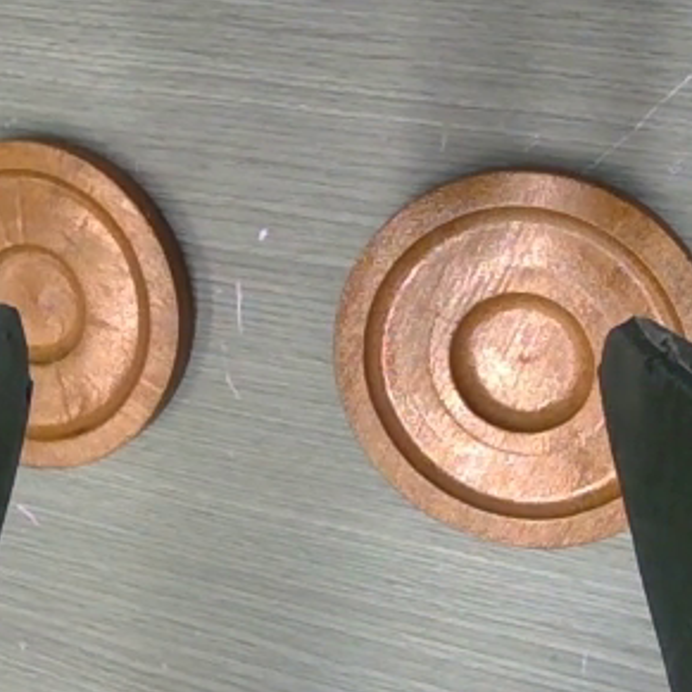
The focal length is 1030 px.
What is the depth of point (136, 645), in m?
0.356
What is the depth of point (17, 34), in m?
0.332
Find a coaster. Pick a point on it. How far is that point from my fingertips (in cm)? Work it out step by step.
Where the fingertips would meet: pixel (311, 337), depth ≈ 14.9 cm
Coaster: pixel (495, 284), depth ≈ 29.0 cm
Forward = object depth - fingertip depth = 29.0 - 14.9 = 14.1 cm
Right of the fingertips ≈ 4.9 cm
Down from the fingertips ≈ 0.2 cm
Total distance = √(forward² + right² + down²) = √(14.1² + 4.9² + 0.2²) = 14.9 cm
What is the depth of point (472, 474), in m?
0.300
